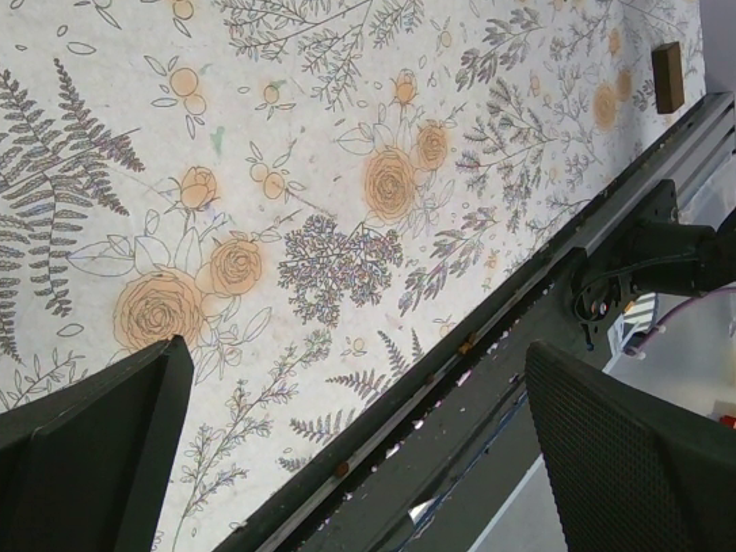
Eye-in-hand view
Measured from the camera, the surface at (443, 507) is 0.389 m away.
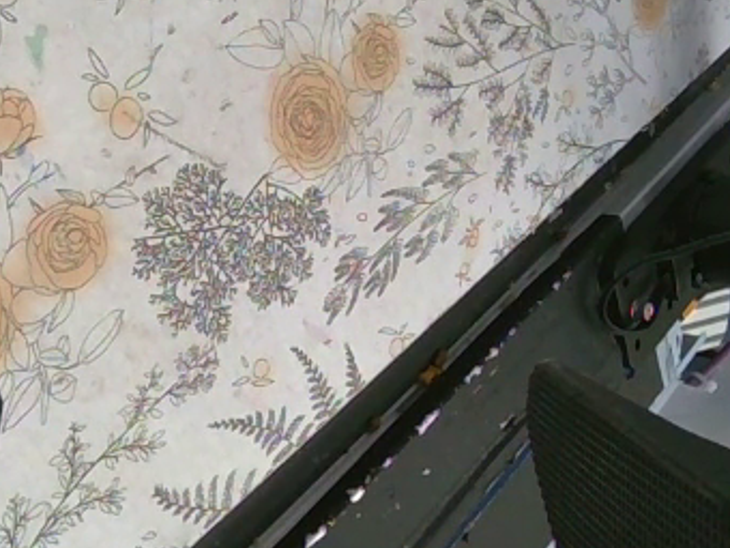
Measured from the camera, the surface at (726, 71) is 0.592 m away.
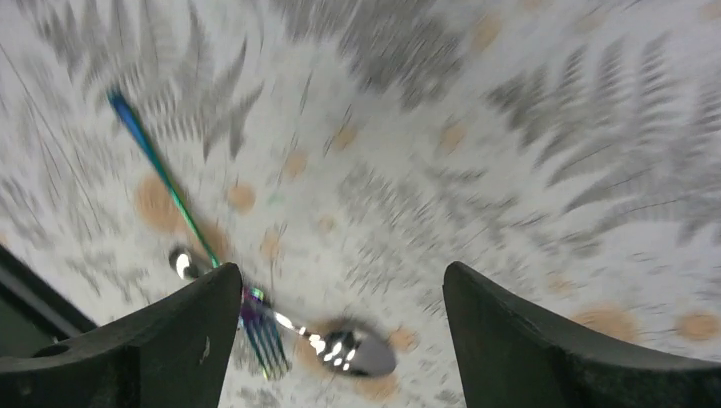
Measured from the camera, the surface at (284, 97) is 0.257 m away.
